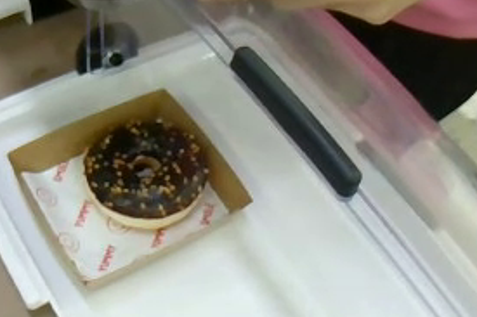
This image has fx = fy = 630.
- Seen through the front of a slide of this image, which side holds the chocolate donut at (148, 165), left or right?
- left
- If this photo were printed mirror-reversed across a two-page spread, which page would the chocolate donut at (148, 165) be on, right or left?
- right
